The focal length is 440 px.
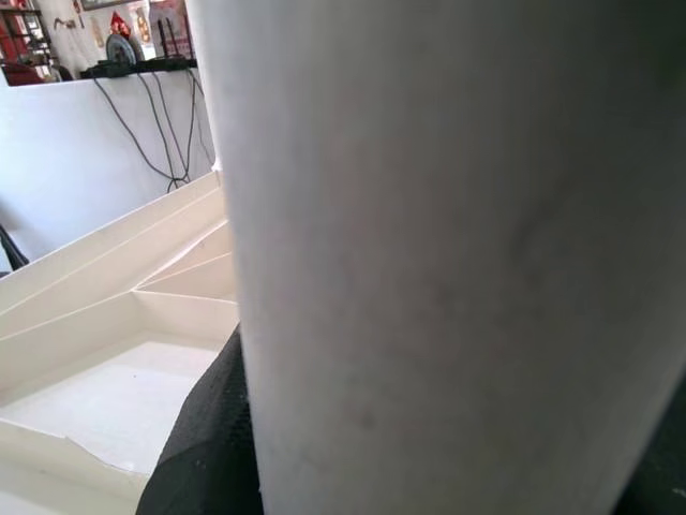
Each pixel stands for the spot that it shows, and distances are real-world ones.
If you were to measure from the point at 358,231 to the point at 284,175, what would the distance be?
0.011 meters

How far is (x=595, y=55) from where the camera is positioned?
40 mm

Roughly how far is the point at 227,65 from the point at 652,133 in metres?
0.045

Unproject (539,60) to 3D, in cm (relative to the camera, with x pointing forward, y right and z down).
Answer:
(4.0, 1.8, -1.8)

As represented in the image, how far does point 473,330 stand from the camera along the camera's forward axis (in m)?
0.049

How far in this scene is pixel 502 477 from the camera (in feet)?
0.186

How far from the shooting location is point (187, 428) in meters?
0.068

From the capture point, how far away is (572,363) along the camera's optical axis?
51 millimetres

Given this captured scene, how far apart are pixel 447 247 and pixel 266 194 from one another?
2.2 cm

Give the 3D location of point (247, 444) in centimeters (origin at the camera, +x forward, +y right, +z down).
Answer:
(6.6, -1.5, 2.9)

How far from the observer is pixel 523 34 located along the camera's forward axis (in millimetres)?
39

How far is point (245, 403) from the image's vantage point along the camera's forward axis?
6.8 cm

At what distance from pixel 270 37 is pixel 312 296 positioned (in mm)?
29

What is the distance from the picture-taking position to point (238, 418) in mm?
67

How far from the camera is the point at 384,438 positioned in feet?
0.182

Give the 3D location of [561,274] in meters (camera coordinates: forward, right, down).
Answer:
(0.047, 0.023, 0.002)
